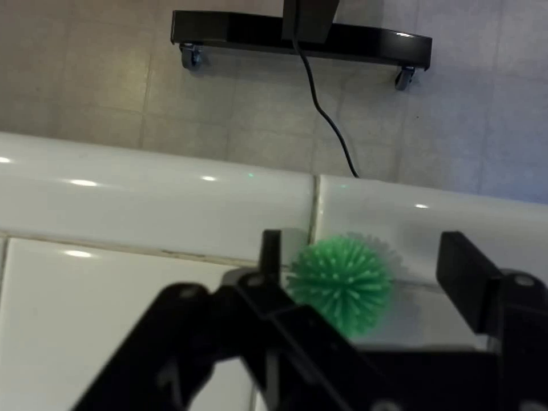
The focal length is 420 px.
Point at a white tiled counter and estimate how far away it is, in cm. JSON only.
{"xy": [107, 302], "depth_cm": 17.7}
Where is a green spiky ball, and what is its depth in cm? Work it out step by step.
Position in the image: (341, 286)
Edges: (301, 250), (384, 310)
Apparent size = sqrt((384 - 301)^2 + (310 - 250)^2) = 102 px
Actual size ≈ 3.7 cm
Depth = focal length * actual size / apparent size = 420 * 3.7 / 102 = 15.2 cm
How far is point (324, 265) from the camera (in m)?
0.152
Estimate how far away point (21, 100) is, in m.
1.048
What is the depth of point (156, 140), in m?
1.050
